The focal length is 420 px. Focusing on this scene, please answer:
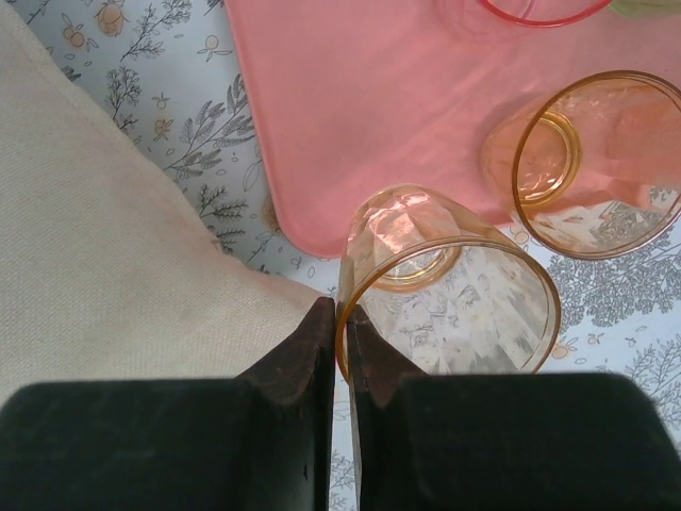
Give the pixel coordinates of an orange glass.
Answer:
[447,309]

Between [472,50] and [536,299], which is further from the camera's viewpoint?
[472,50]

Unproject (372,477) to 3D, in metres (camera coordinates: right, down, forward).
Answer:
(0.006, 0.034, 0.063)

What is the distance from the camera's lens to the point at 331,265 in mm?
301

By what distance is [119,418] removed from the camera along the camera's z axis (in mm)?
31

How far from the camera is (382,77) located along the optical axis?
10.29 inches

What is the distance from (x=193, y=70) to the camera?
268 mm

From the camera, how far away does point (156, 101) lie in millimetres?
274

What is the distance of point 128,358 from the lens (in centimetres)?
18.7

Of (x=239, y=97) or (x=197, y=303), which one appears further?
(x=239, y=97)

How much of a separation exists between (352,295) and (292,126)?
177 millimetres

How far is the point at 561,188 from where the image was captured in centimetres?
27.1

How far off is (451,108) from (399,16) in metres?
0.064

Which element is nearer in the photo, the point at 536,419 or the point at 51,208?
the point at 536,419

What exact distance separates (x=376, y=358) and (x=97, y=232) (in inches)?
5.66

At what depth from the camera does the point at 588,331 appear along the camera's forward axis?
1.004ft

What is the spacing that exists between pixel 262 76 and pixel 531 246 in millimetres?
215

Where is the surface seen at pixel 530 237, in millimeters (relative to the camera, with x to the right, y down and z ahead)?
(135, -13, 289)
